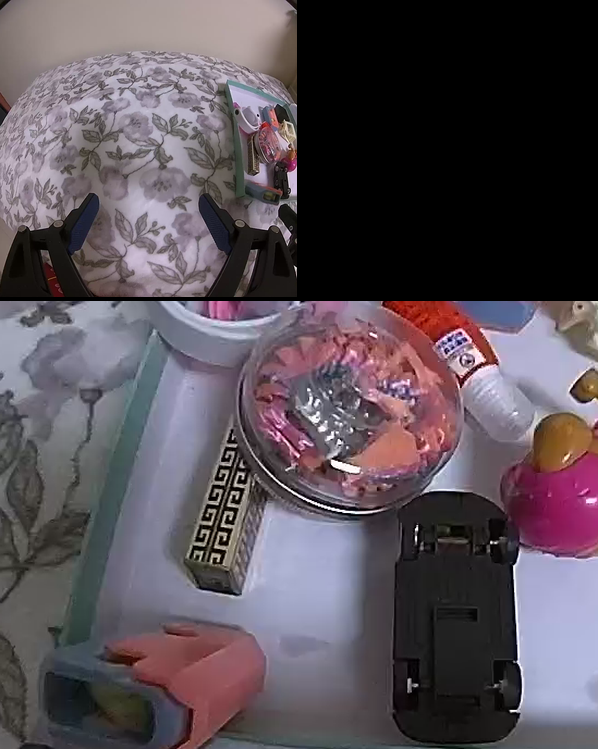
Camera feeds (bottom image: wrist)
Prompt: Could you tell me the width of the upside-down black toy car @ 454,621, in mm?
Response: Roughly 33 mm

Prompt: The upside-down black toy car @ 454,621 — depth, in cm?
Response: Roughly 17.7 cm

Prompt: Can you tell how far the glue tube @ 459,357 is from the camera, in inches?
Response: Roughly 8.9 in

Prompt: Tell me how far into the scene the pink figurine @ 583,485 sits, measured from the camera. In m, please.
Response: Roughly 0.180 m

